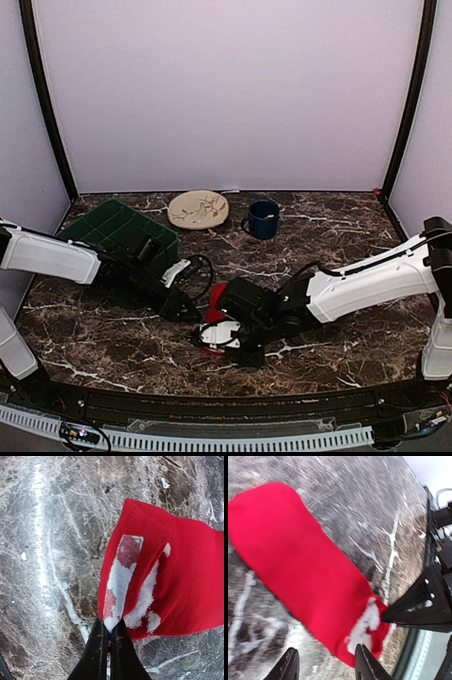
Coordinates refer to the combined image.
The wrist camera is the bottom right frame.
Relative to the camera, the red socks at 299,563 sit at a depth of 13.4 centimetres.
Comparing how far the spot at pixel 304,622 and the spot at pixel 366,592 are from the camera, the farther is the spot at pixel 366,592.
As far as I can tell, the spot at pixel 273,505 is 12.5 centimetres from the camera.
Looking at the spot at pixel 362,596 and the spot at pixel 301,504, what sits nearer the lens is the spot at pixel 301,504.
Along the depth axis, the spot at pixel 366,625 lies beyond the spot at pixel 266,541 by 4.4 centimetres.
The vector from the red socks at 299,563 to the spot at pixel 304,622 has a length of 5.1 centimetres.
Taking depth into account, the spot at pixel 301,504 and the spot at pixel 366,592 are 11.4 centimetres apart.
